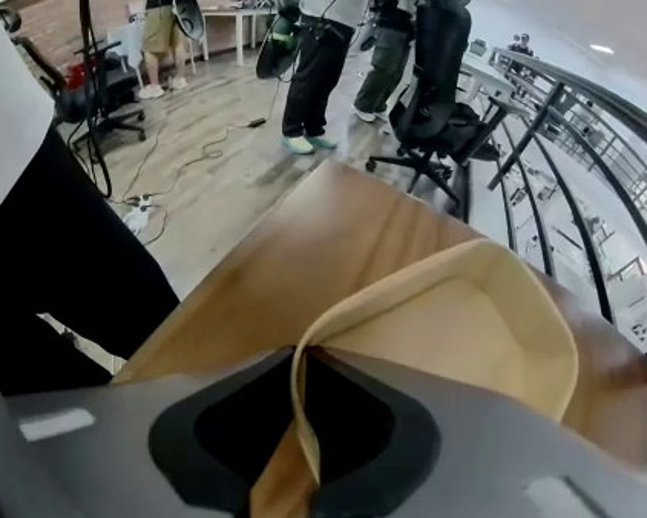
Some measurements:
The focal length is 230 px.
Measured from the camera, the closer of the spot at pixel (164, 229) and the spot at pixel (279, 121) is the spot at pixel (164, 229).
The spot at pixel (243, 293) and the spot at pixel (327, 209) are 9.6 centimetres apart.
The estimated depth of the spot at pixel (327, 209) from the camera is 18.9 centimetres.
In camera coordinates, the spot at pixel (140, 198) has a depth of 101.9 centimetres.
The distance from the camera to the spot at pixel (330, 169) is 21.8 centimetres.
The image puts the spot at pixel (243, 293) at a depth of 14.1 centimetres.
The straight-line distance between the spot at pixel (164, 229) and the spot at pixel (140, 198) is 30.1 centimetres.
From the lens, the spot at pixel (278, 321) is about 13.6 centimetres away.
